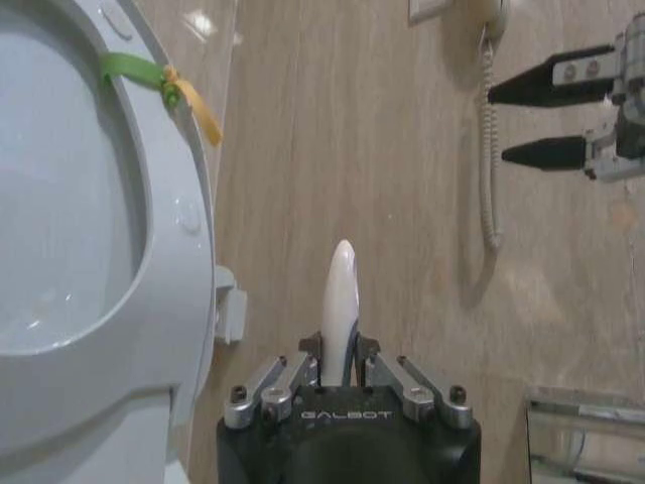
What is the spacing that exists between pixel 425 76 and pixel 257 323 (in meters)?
0.55

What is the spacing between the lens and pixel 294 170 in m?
0.80

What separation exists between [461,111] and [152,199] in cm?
53.3

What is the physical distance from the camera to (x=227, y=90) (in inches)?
38.08

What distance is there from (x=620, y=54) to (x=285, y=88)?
775 millimetres

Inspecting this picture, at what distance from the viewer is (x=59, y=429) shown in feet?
0.88

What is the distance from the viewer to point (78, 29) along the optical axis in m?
0.40

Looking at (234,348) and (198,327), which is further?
(234,348)

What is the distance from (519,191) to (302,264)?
1.426ft

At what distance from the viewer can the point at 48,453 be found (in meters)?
0.27

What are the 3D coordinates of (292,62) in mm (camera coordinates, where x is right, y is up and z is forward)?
(-85, 366, 874)

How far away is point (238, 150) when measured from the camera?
3.017ft

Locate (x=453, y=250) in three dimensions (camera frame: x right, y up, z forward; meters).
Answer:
(0.227, -0.008, 0.576)

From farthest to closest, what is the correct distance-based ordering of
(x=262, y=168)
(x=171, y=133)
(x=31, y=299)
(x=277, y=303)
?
(x=262, y=168) → (x=277, y=303) → (x=171, y=133) → (x=31, y=299)

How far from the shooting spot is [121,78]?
0.40 meters

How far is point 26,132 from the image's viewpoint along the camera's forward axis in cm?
34.4

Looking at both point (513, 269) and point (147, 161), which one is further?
point (513, 269)

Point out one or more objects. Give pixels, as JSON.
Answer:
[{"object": "toilet brush", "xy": [339, 303]}]
